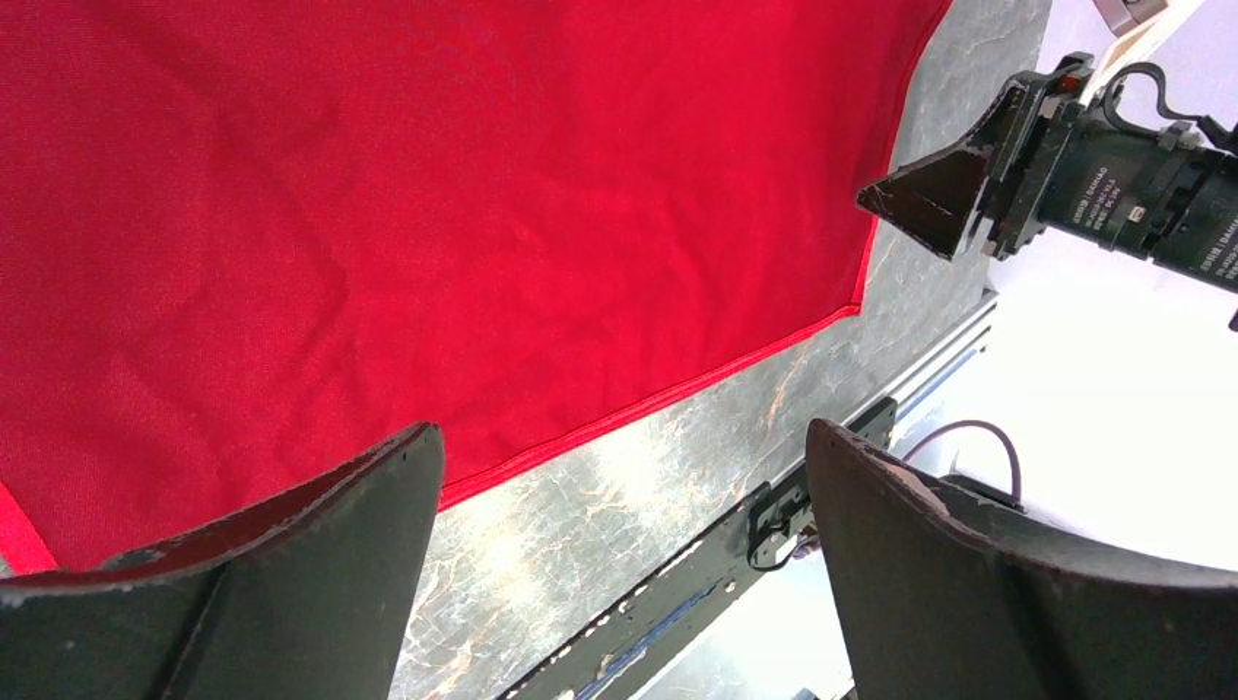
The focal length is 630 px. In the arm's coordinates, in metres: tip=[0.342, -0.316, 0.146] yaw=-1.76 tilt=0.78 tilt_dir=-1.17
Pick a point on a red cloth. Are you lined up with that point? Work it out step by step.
Red cloth: at (479, 215)
Going straight down, the gripper lands at: (400, 277)
Offset right in the image: about 0.034 m
Offset up in the image: about 0.018 m
Image right, in the arm's axes = (cos(yaw), sin(yaw)) = (cos(-1.76), sin(-1.76)) = (-0.188, -0.982)
Image up, in the arm's axes = (-sin(yaw), cos(yaw)) = (0.982, -0.188)
Move = offset right * image right + offset up * image up = 0.034 * (-0.188, -0.982) + 0.018 * (0.982, -0.188) = (0.011, -0.037) m
New position = tip + move = (0.342, -0.316) + (0.011, -0.037) = (0.353, -0.353) m
Distance to move = sqrt(0.011^2 + (-0.037)^2) = 0.039 m
Lined up (within 0.02 m)? 0.039 >= 0.02, so no
